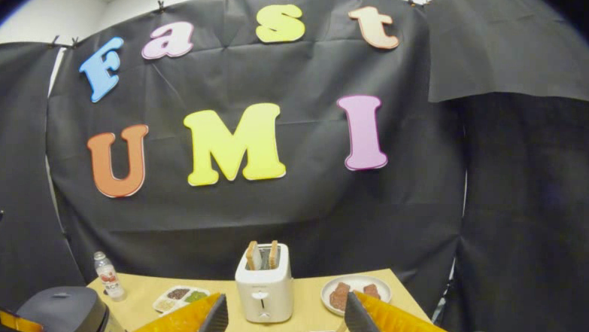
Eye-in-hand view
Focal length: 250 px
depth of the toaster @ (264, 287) 47.3 cm
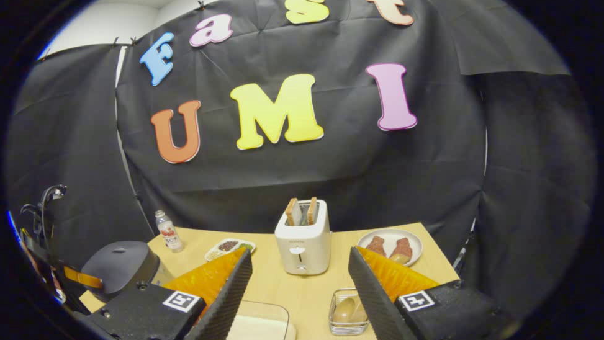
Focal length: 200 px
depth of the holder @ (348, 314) 25.7 cm
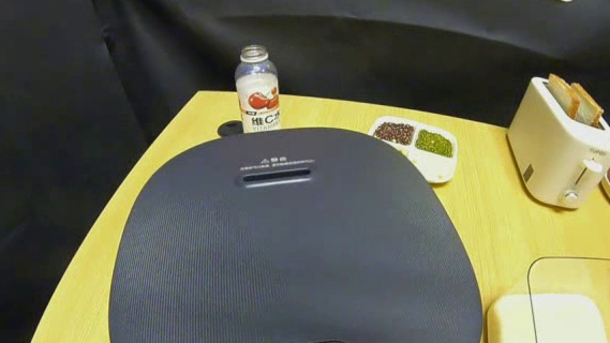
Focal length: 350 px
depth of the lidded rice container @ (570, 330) 26.1 cm
